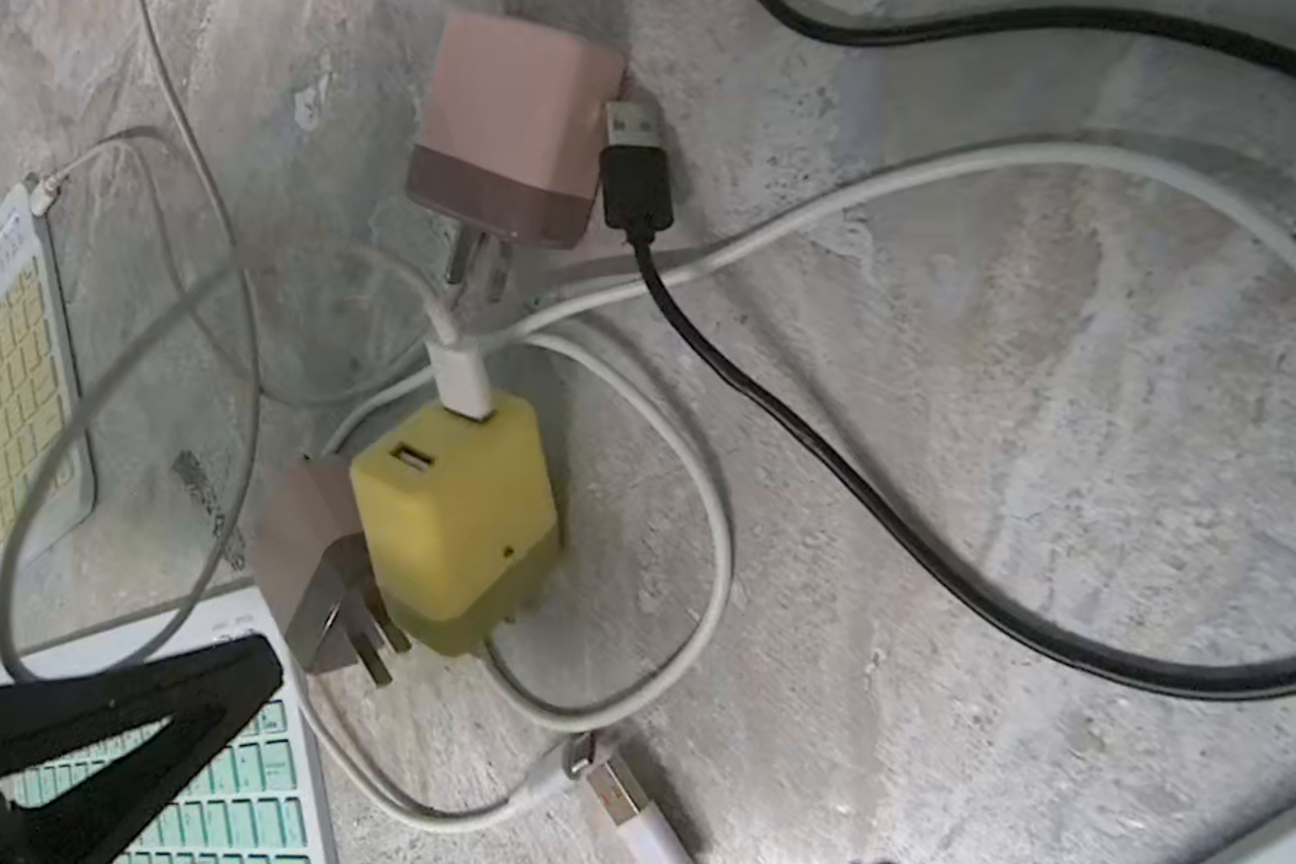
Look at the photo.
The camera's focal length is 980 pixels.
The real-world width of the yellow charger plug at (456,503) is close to 4 centimetres.
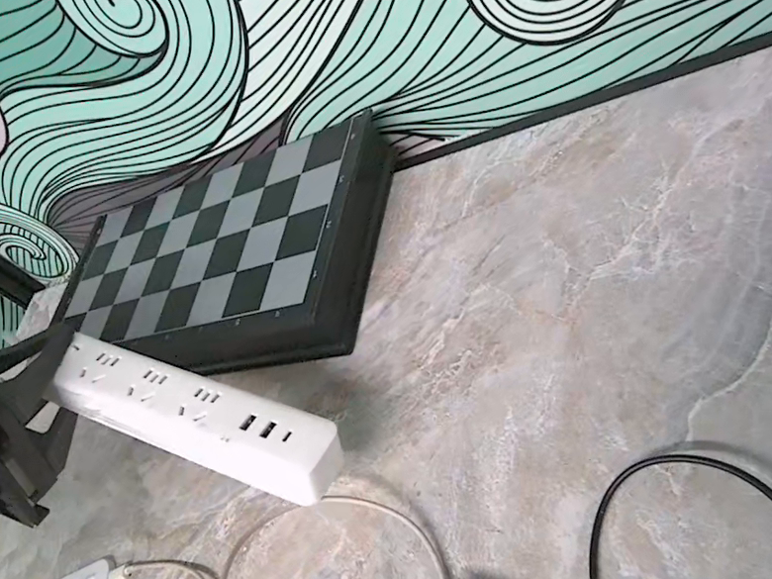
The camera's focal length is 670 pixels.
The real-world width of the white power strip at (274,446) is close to 4 centimetres.
